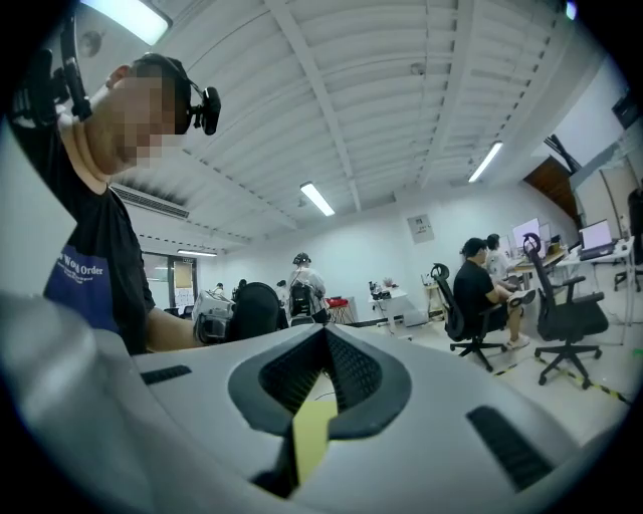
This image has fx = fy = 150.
Relative to the camera, the spot at pixel <426, 254> sits at a depth of 2.9 m.
Between the case near <255, 309> and the spot at pixel <426, 254>, the distance is 3.6 m.
The z-distance from the camera to the spot at pixel <317, 193> is 2.3 m.
In terms of distance to the camera, between the spot at pixel <325, 137> and the case near <255, 309> the larger belongs to the spot at pixel <325, 137>.
Measured in 3D, the distance from the spot at pixel <375, 132> to the spot at pixel <386, 320> is 3.6 m.
